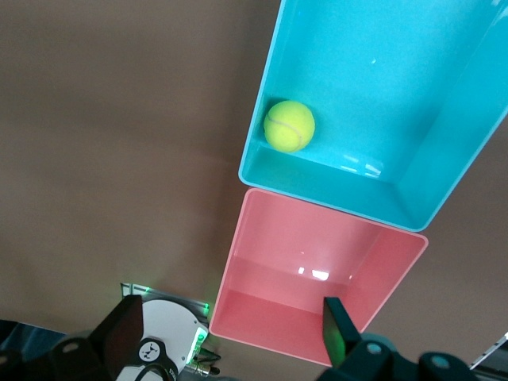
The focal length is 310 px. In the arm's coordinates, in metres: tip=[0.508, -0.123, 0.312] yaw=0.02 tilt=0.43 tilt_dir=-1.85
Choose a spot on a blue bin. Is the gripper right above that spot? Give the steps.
Blue bin: pixel (401, 81)
Spot straight below the gripper: (272, 137)
Error right in the image: about 0.159 m
Error up in the image: about 0.061 m
Image right, in the arm's axes = (cos(yaw), sin(yaw)) = (cos(0.02), sin(0.02)) = (1.000, 0.020)
Image up, in the arm's axes = (-sin(yaw), cos(yaw)) = (-0.020, 1.000)
Move = error right * image right + error up * image up = 0.159 * (1.000, 0.020) + 0.061 * (-0.020, 1.000) = (0.158, 0.064) m
Target = tip + move = (0.508, -0.123) + (0.158, 0.064) = (0.666, -0.059) m
Distance to move = sqrt(0.158^2 + 0.064^2) = 0.170 m
Lined up (within 0.02 m)? 0.170 >= 0.02, so no
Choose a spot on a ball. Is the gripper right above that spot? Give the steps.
Ball: pixel (290, 125)
Spot straight below the gripper: (272, 137)
Error right in the image: about 0.021 m
Error up in the image: about 0.018 m
Image right, in the arm's axes = (cos(yaw), sin(yaw)) = (cos(0.02), sin(0.02)) = (1.000, 0.020)
Image up, in the arm's axes = (-sin(yaw), cos(yaw)) = (-0.020, 1.000)
Move = error right * image right + error up * image up = 0.021 * (1.000, 0.020) + 0.018 * (-0.020, 1.000) = (0.021, 0.018) m
Target = tip + move = (0.508, -0.123) + (0.021, 0.018) = (0.529, -0.105) m
Distance to move = sqrt(0.021^2 + 0.018^2) = 0.028 m
Lined up (within 0.02 m)? 0.028 >= 0.02, so no
